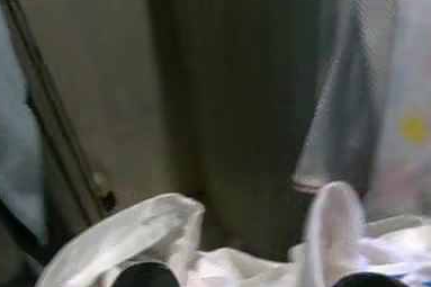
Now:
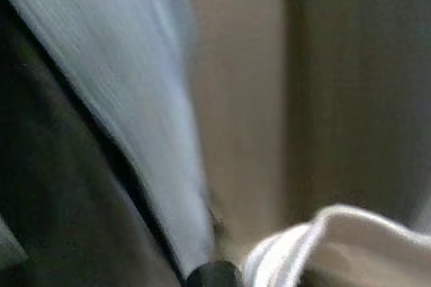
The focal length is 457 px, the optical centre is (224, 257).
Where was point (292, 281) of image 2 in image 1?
moved
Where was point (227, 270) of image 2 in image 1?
on the gripper
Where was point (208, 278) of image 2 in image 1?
on the gripper
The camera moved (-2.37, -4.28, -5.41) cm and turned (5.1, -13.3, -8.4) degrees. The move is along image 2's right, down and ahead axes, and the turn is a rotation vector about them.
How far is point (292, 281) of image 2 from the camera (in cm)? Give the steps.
In image 1: it moved, so can't triangulate
Estimated depth ≈ 8.1 cm
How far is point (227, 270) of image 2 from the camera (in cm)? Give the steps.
In image 1: it moves with the camera, so can't triangulate
Estimated depth ≈ 8.5 cm
